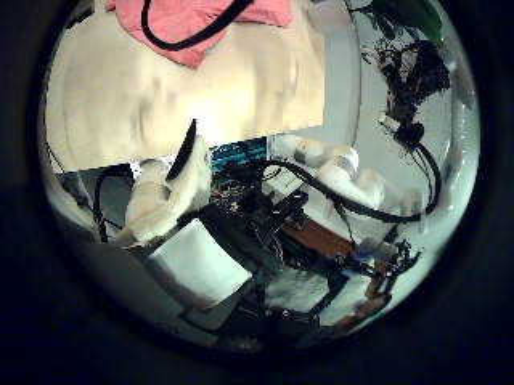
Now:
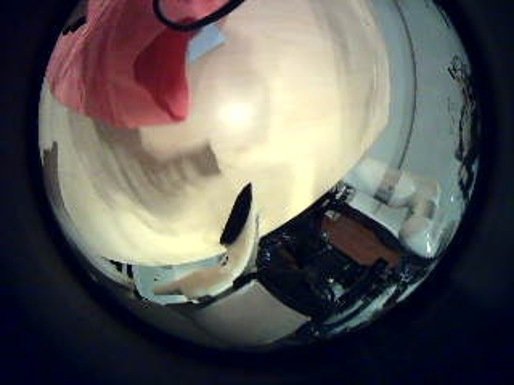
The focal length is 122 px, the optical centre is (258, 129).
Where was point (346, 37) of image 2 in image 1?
[269, 57]
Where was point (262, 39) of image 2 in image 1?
[224, 53]
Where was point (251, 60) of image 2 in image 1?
[219, 58]
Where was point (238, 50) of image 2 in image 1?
[216, 55]
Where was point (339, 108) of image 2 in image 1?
[257, 87]
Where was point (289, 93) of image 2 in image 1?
[230, 72]
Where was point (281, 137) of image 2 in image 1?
[224, 86]
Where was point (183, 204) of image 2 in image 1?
[181, 98]
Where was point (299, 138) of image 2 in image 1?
[232, 90]
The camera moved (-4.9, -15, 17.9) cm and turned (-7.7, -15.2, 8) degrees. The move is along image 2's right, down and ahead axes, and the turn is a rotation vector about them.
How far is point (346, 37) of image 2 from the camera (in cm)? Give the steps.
Same point in image 1: (269, 57)
Lens distortion: too large to triangulate
Depth ≈ 13.0 cm
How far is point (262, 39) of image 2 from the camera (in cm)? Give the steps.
Same point in image 1: (224, 53)
Lens distortion: too large to triangulate
Depth ≈ 8.3 cm
